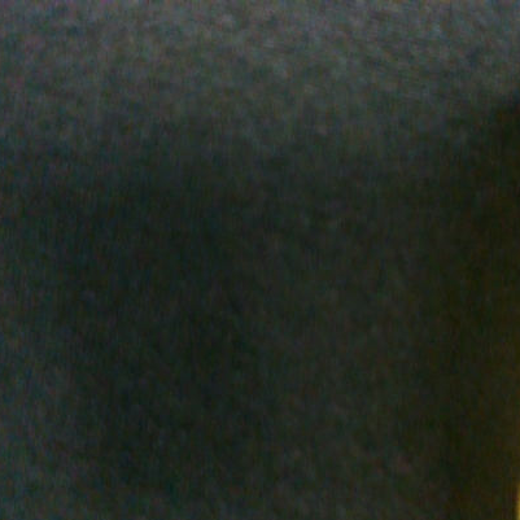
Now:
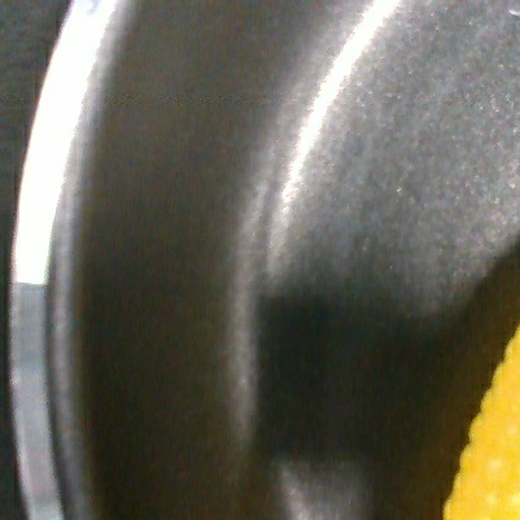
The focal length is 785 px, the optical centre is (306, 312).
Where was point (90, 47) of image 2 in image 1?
out of view
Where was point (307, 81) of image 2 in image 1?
out of view
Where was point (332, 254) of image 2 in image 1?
out of view
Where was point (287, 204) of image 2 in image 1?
out of view
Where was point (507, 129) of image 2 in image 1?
out of view
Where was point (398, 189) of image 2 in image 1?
out of view
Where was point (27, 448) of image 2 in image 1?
out of view
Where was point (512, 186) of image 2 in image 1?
out of view
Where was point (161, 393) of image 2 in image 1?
out of view
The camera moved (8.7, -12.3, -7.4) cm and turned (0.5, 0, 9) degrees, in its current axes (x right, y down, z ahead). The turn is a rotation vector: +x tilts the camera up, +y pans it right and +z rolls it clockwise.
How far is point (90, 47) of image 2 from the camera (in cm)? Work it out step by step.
Same point in image 1: out of view, so can't triangulate
Depth by eye: about 10.2 cm
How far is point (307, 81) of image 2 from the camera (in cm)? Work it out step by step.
Same point in image 1: out of view, so can't triangulate
Depth by eye: about 13.4 cm
